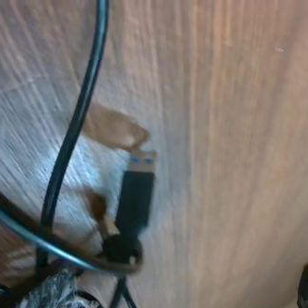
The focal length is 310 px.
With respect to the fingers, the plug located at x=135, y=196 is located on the left.
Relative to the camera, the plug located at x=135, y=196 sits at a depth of 6.3 inches.
